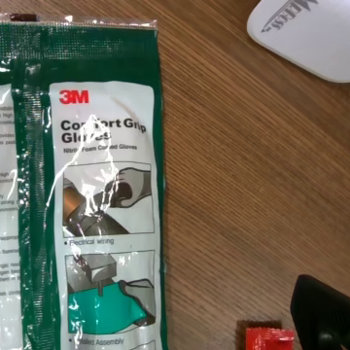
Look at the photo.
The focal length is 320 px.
How far would my fingertips travel in a straight line to get to the top glove packet seen at (42,195)? In millimetres, please. A rough figure will do. -> 95 mm
